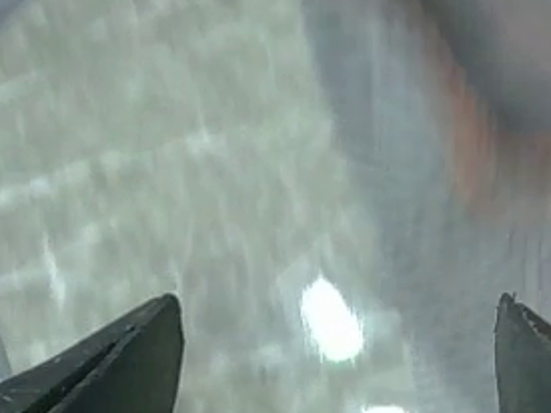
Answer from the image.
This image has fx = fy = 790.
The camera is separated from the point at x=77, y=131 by 523 mm.
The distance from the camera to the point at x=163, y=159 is 484 mm.
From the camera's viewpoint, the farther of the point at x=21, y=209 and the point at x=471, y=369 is the point at x=21, y=209.
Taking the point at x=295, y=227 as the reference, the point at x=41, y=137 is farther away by 106 mm.
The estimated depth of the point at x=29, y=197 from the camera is 526 mm.
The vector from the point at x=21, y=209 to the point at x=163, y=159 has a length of 109 mm.
